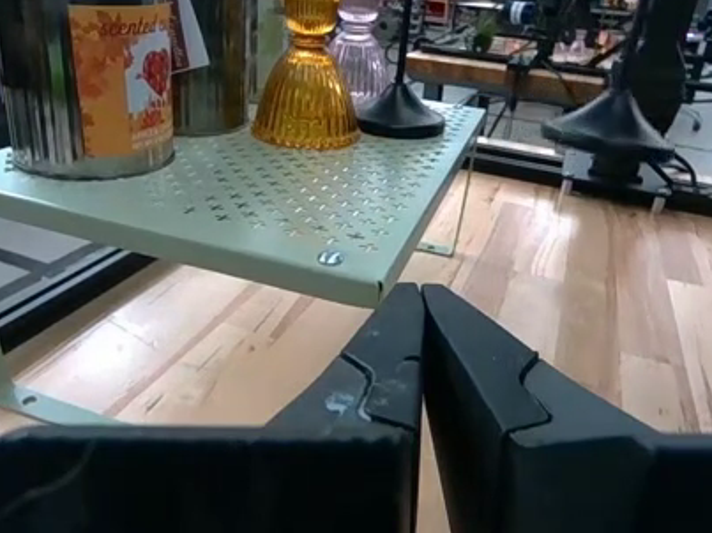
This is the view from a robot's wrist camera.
Does the orange label located at <119, 32> measure narrower than 9 centimeters? True or false?
Answer: True
So to get the orange label located at <119, 32> to the black stemmed holder located at <396, 117>, are we moving it closer to the camera or farther from the camera?
Answer: Farther
Compared to the orange label located at <119, 32>, does the black stemmed holder located at <396, 117> lie to the left or the right in this wrist-camera image?
Answer: Right
